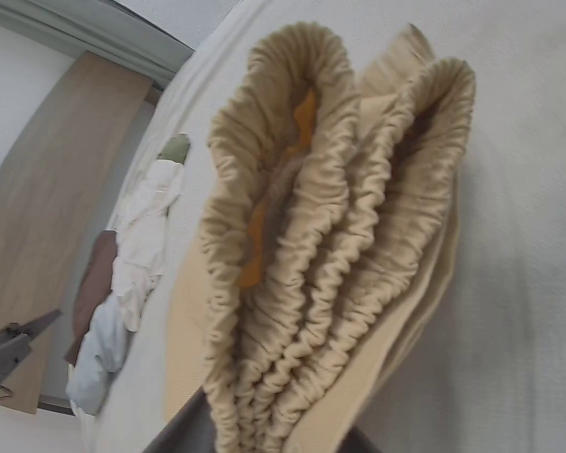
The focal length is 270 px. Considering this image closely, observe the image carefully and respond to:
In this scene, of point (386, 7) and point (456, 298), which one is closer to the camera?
point (456, 298)

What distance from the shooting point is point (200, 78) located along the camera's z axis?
2.086 ft

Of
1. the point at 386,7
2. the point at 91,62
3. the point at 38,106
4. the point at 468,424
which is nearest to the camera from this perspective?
the point at 468,424

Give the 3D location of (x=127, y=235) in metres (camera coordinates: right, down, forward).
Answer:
(-0.250, 0.014, 0.401)

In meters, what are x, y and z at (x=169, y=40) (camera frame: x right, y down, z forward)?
(-0.499, -0.845, 1.037)

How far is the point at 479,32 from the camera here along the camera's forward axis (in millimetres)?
123

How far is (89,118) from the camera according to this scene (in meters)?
0.951

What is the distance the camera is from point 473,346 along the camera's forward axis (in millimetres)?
90

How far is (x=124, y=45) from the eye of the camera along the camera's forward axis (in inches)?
38.75

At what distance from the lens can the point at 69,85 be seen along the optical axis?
0.916m

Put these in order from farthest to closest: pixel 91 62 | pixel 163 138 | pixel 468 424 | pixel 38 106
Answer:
pixel 91 62, pixel 38 106, pixel 163 138, pixel 468 424

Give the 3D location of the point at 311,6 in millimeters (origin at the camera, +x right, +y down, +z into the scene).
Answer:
(43, -291, 307)

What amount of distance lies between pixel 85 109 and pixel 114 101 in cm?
14.1

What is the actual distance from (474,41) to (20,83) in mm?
1532

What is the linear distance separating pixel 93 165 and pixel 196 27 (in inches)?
30.12

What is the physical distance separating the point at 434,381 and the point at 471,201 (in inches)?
3.05

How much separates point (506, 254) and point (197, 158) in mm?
403

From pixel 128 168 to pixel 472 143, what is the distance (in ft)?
3.982

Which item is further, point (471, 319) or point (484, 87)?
point (484, 87)

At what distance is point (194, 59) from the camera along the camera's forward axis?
91.5 cm

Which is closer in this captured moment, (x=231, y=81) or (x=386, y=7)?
(x=386, y=7)

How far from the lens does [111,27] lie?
900mm

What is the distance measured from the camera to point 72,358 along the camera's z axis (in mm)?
405
